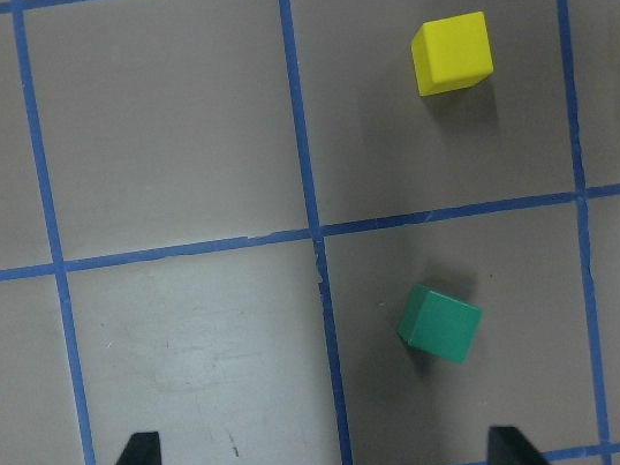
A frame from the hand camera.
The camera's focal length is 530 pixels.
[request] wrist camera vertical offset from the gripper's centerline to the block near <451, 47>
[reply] Approximately 18.7 centimeters up.
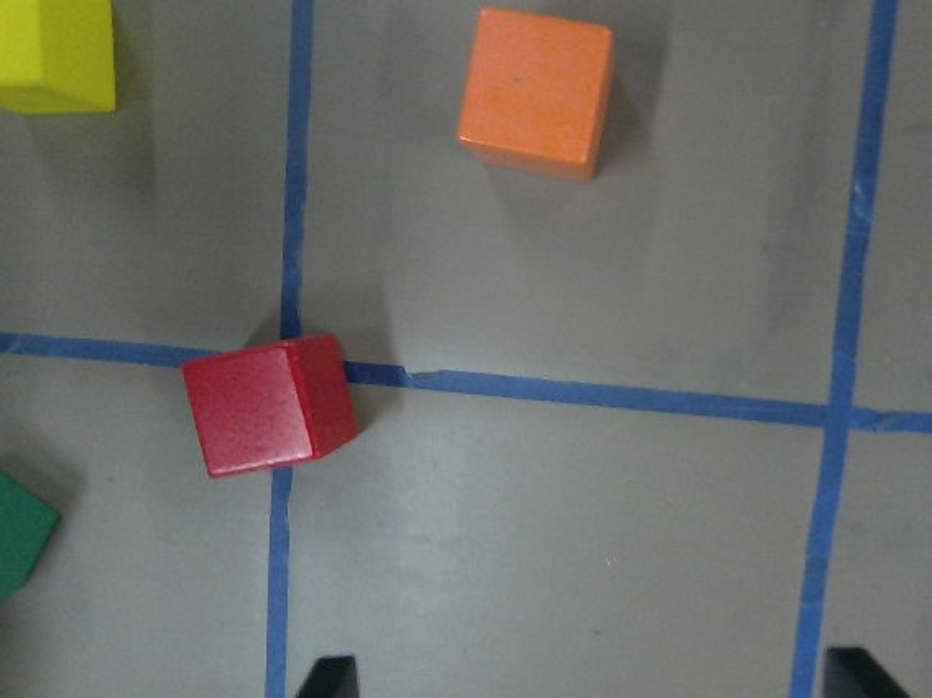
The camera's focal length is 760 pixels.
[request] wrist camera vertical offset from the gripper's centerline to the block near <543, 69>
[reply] Approximately 16.1 centimeters up.
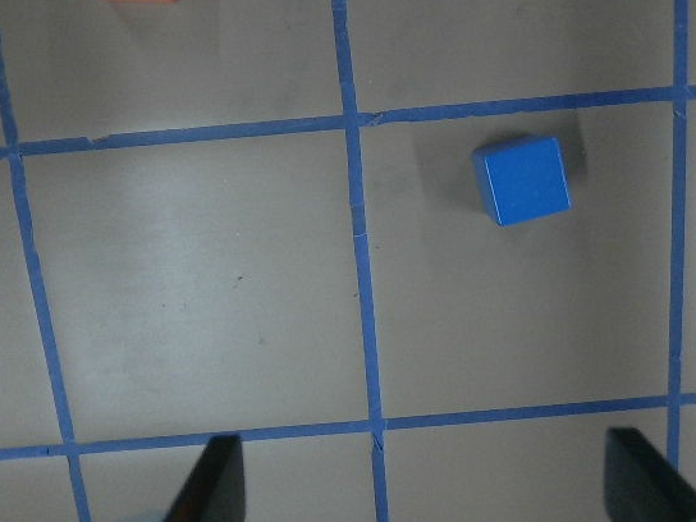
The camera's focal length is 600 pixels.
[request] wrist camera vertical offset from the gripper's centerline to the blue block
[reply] Approximately 6.9 centimeters up.
